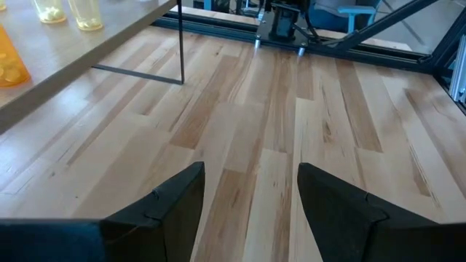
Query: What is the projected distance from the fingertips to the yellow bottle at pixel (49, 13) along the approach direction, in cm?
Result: 15.5
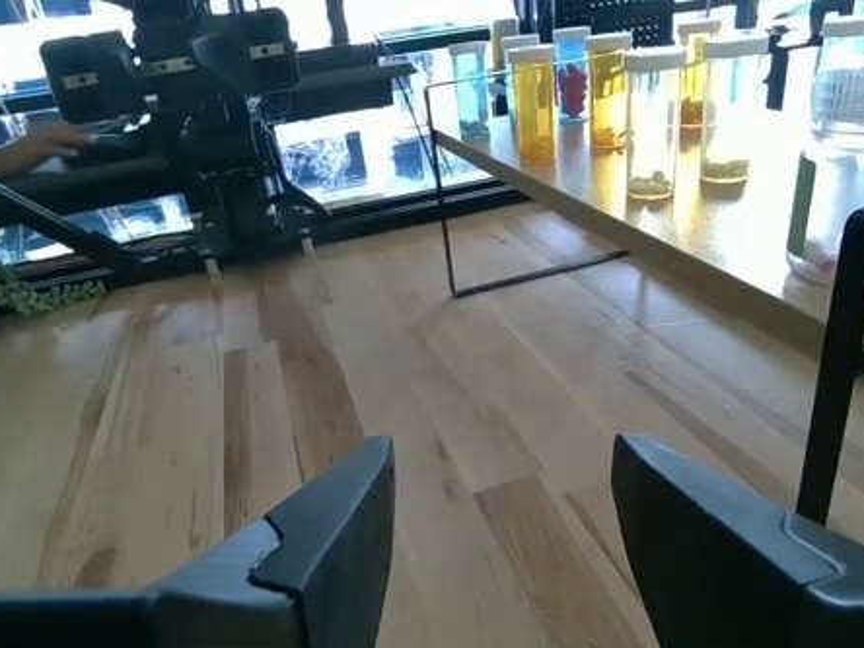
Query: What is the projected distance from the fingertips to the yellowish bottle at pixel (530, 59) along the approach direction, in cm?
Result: 27.4
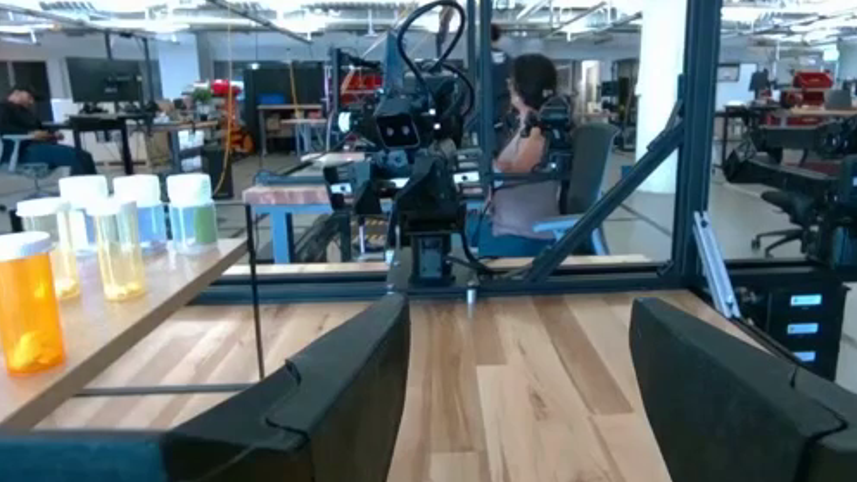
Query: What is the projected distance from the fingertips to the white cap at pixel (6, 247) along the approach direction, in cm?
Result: 12.9
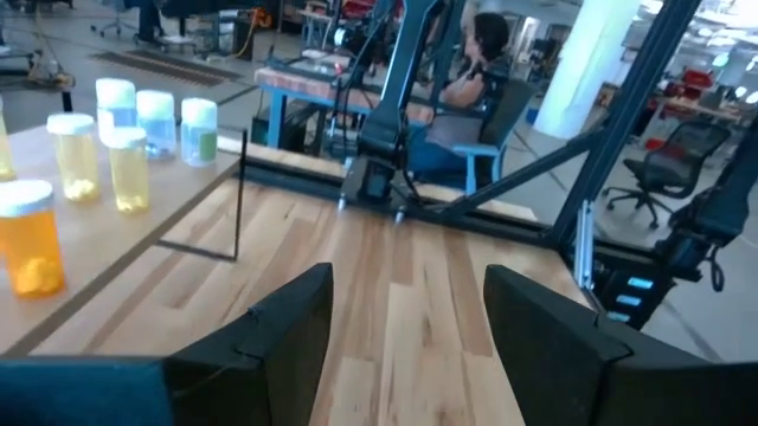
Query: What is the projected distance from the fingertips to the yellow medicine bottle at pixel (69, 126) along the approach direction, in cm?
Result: 18.5
